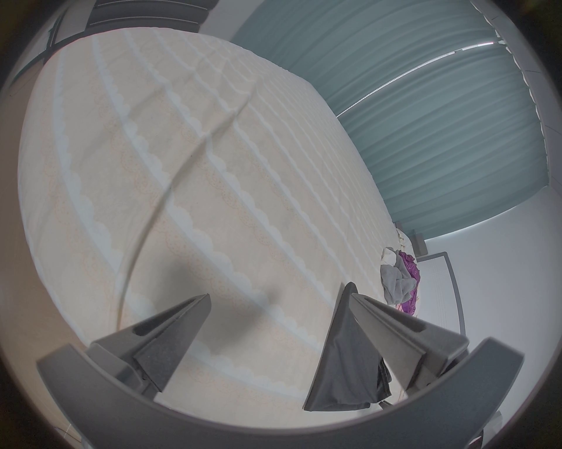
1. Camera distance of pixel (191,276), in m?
Estimated at 0.12 meters.
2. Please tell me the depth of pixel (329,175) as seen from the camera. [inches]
That's 16 inches.
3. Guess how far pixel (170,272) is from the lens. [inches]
4 inches or so.
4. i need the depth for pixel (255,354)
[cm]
The depth is 13 centimeters.
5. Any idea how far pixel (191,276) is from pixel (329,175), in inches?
Roughly 16 inches in a straight line.
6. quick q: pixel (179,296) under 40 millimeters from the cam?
nope
